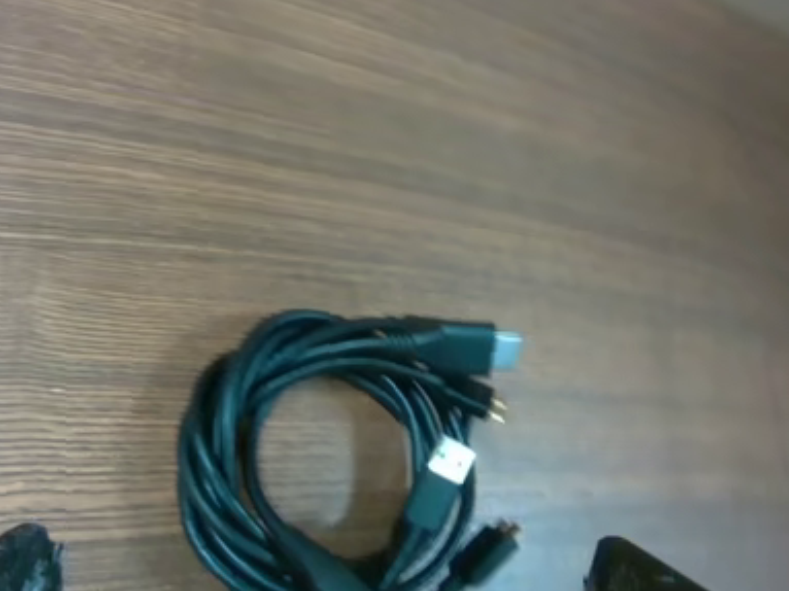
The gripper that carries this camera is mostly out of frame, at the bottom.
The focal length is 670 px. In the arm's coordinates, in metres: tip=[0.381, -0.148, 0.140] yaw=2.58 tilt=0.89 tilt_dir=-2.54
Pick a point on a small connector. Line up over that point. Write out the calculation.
Small connector: at (487, 552)
Where the gripper would land: (125, 562)
Gap right in the image ≈ 0.106 m
Gap up in the image ≈ 0.005 m
Image right, in the arm's axes = (cos(yaw), sin(yaw)) = (cos(2.58), sin(2.58)) = (-0.846, 0.533)
Image up, in the arm's axes = (-sin(yaw), cos(yaw)) = (-0.533, -0.846)
Move = gap right · image right + gap up · image up = 0.106 · (-0.846, 0.533) + 0.005 · (-0.533, -0.846) = (-0.092, 0.052) m
New position = tip + move = (0.381, -0.148) + (-0.092, 0.052) = (0.289, -0.096) m
Distance to move = √((-0.092)² + 0.052²) = 0.106 m
Lined up already (within 0.02 m)? 0.106 ≥ 0.02, so no
